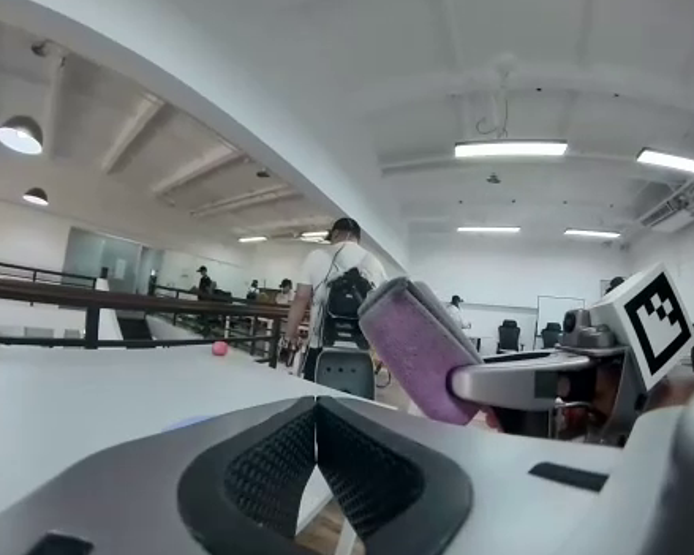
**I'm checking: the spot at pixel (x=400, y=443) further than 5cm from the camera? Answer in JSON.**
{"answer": true}

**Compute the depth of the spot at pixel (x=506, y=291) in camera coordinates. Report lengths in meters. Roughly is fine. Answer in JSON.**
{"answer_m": 5.26}

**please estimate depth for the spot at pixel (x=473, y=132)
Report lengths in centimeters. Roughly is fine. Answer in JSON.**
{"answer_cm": 301}

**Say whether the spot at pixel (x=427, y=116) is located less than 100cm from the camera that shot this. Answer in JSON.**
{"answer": false}

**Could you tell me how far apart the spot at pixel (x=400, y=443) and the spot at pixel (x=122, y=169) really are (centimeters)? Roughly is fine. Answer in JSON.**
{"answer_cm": 696}

